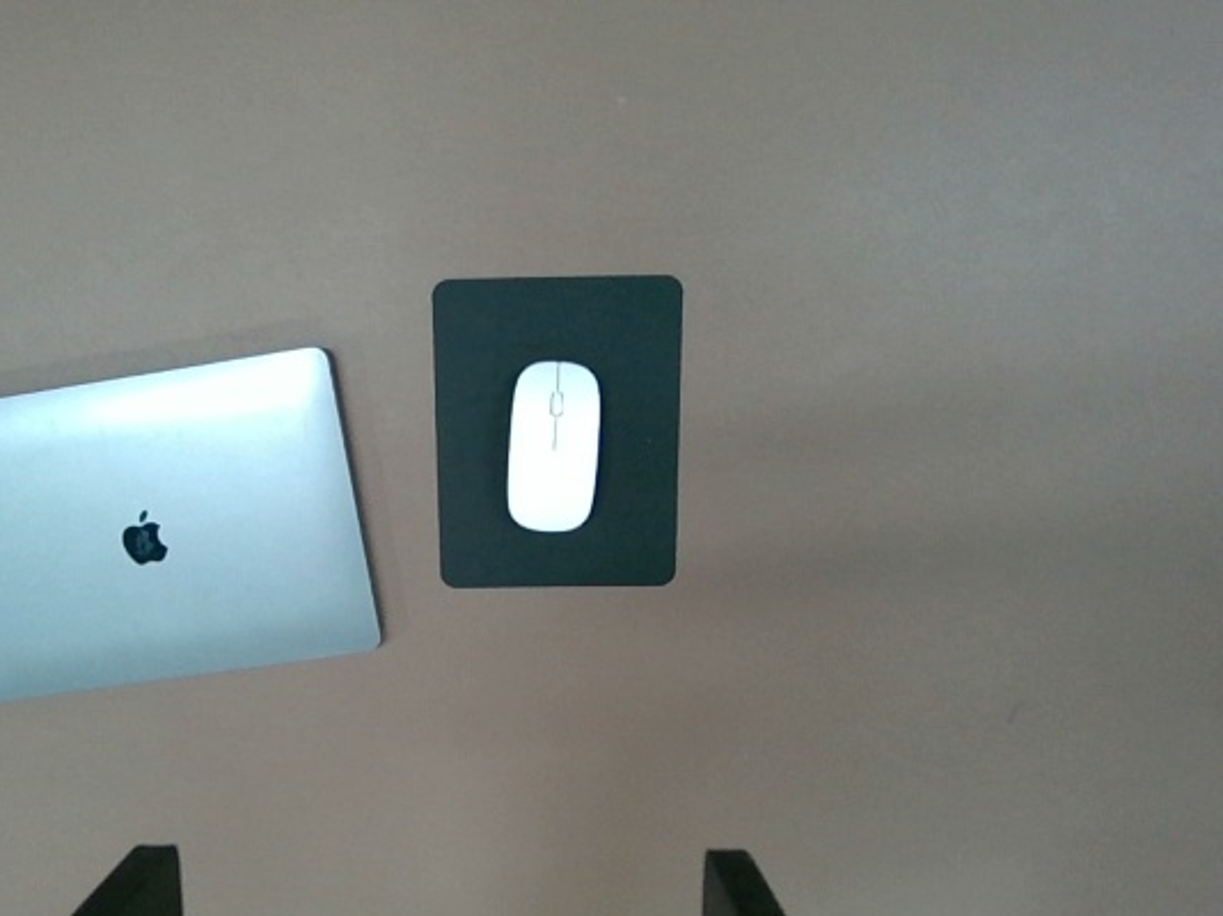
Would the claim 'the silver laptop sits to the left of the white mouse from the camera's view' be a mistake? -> no
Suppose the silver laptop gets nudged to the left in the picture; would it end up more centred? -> no
